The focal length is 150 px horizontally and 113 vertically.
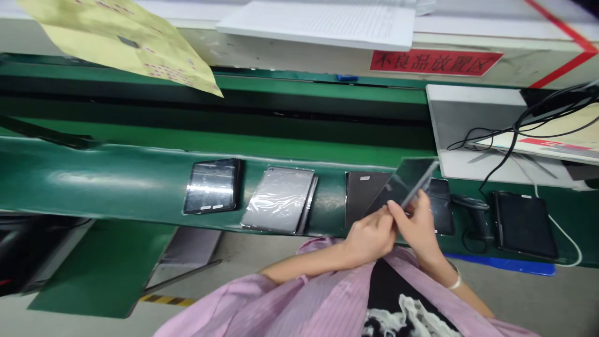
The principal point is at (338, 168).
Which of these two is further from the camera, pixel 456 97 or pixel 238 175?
pixel 456 97

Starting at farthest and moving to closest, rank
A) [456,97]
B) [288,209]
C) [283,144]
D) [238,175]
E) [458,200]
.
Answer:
[456,97]
[283,144]
[238,175]
[458,200]
[288,209]

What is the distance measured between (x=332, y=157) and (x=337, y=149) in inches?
2.20

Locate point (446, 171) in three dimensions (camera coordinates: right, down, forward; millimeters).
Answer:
(427, 14, 587)

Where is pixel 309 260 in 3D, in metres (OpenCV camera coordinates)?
(-0.050, 0.209, 0.257)

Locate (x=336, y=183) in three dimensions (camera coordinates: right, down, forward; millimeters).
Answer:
(-6, 75, 561)

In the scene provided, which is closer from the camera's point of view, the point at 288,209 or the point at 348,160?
the point at 288,209

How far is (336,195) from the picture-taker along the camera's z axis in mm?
543

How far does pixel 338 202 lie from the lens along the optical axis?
53.1cm

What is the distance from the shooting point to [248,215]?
1.455 ft

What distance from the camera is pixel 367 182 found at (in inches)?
20.56

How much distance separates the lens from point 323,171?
1.871ft

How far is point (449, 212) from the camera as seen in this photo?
516 mm

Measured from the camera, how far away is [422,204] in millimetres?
250

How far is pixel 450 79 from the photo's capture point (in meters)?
0.202

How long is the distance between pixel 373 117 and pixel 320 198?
1.919ft

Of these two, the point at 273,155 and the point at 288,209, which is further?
the point at 273,155

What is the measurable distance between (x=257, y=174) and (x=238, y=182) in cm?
7.4

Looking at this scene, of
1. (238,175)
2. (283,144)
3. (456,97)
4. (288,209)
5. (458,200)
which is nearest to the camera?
(288,209)

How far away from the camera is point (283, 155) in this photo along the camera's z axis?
0.605 m

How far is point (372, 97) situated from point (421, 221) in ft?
2.587

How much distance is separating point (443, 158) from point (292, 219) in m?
0.640

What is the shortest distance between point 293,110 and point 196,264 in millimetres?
1499
